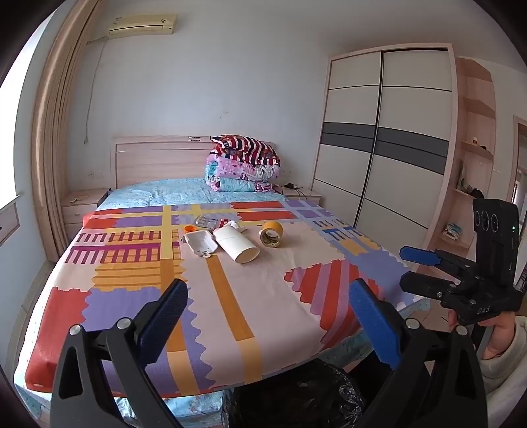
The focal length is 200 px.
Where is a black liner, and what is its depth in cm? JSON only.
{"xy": [306, 391], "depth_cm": 31.9}
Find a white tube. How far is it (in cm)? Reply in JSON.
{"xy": [235, 244], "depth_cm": 38.5}
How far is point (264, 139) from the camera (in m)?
2.189
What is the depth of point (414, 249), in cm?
21.1
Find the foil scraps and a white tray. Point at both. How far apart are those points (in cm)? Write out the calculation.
Foil scraps: at (210, 221), depth ≈ 51.6 cm
White tray: at (200, 241), depth ≈ 41.8 cm
Gap in the image plane ≈ 4.6 cm
Depth gap = 51.6 - 41.8 = 9.8 cm
Straight-line distance = √(gap in the image plane² + depth gap²) = √(4.6² + 9.8²) = 10.8 cm
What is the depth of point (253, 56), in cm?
169.2
